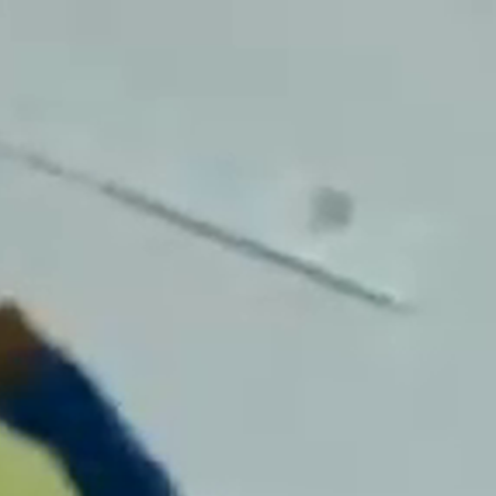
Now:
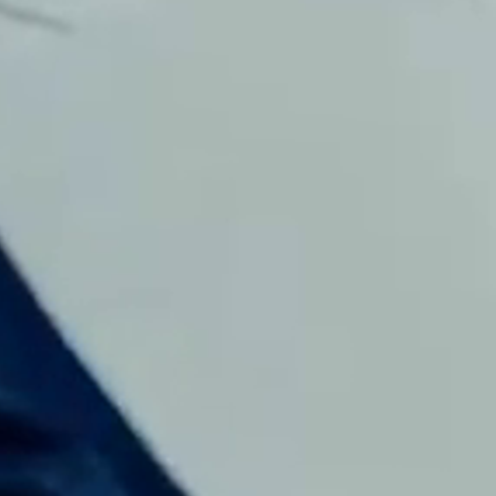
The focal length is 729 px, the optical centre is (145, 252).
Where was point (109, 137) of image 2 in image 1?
out of view
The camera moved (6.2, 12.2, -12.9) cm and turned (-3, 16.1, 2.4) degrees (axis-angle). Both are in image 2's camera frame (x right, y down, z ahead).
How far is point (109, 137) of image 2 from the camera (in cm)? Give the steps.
Same point in image 1: out of view, so can't triangulate
Depth ≈ 31.9 cm
